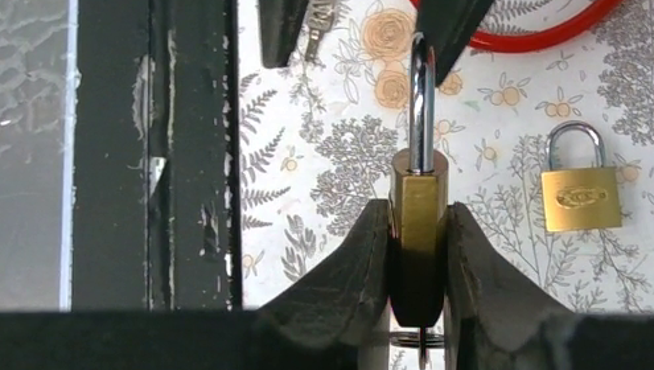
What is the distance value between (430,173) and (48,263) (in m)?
0.41

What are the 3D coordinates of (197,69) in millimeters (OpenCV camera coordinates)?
(-94, -87, 442)

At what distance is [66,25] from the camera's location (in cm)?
47.4

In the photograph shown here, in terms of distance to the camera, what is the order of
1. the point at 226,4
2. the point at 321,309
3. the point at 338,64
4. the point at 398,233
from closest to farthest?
the point at 321,309
the point at 398,233
the point at 338,64
the point at 226,4

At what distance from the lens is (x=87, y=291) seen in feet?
1.45

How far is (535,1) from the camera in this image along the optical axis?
14.92 inches

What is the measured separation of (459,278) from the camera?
0.09m

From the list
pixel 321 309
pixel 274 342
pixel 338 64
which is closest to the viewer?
pixel 274 342

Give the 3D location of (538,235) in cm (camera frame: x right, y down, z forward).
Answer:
(14.0, 3.4, 36.5)

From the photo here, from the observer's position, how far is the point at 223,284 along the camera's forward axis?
41.9cm

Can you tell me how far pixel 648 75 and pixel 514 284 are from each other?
0.34 meters

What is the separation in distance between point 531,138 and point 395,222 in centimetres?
28.4

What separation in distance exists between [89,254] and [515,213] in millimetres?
304

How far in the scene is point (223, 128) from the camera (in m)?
0.43

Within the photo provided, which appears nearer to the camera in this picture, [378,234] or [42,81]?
[378,234]

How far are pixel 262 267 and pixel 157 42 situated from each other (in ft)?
0.62

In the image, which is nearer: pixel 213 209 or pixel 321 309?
pixel 321 309

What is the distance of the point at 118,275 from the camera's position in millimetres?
437

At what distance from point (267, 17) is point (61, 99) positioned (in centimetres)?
38.5

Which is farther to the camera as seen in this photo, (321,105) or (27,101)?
(27,101)

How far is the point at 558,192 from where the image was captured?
1.144 feet

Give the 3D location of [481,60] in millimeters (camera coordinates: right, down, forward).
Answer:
(108, -87, 386)

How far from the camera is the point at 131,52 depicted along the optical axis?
45.4cm
